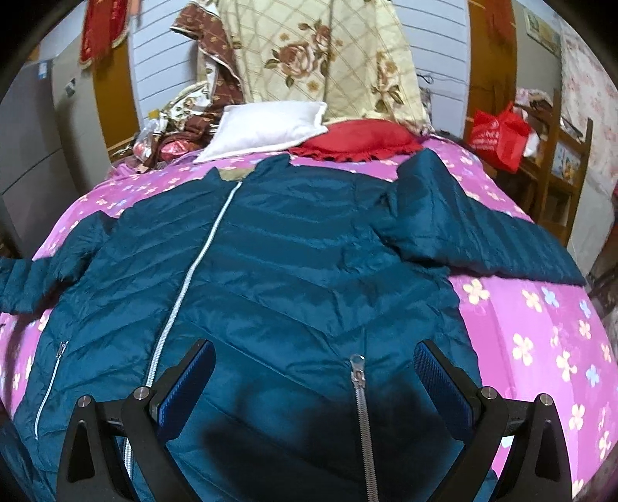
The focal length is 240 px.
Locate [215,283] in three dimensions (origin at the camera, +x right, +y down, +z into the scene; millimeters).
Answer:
(-98, 10, 233)

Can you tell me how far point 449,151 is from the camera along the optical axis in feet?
2.008

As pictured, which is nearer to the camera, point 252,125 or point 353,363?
point 353,363

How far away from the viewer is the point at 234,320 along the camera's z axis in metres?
0.195

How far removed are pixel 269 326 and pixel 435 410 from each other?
0.481 feet

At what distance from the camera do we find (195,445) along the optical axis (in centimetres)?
11.6

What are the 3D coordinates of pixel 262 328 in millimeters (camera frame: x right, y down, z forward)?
(-39, 45, 189)

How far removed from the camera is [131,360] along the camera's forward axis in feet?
0.529

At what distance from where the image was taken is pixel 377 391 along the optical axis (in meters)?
0.153

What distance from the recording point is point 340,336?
0.613 ft

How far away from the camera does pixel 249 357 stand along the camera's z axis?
171 mm

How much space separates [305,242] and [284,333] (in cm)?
13.1

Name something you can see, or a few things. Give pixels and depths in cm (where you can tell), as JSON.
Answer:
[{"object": "large teal puffer jacket", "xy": [293, 270], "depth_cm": 24.4}, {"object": "floral quilt", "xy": [320, 58]}, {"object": "red cushion", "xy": [359, 142], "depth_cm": 57.5}, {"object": "pink flowered bedspread", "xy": [532, 328]}, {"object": "red bag", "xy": [498, 135]}, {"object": "pocket zipper", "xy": [361, 409], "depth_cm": 14.4}]

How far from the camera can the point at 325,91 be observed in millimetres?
778

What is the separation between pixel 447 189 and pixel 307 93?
2.708ft

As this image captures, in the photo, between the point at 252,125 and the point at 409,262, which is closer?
the point at 409,262

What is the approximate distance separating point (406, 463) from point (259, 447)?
97 mm

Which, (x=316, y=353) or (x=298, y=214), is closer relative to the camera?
(x=316, y=353)
